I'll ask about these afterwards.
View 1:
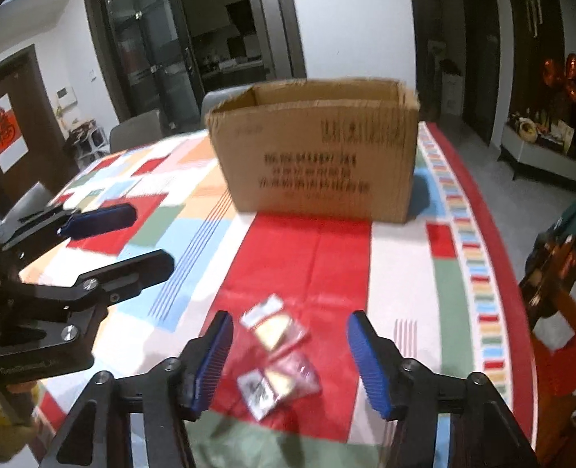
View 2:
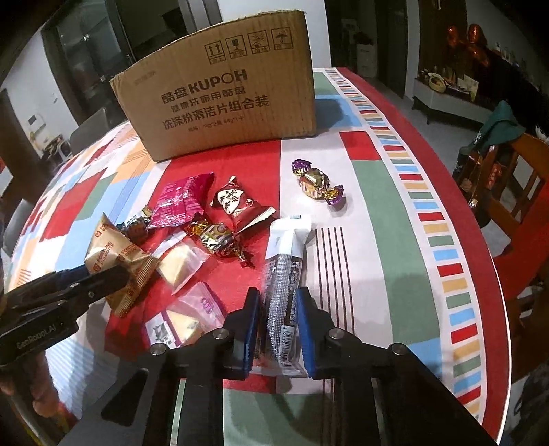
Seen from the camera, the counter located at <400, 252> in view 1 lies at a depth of 0.261 m.
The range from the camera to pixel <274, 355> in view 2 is 0.100 m.
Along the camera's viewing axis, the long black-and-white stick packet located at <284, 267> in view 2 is 0.125 m out.
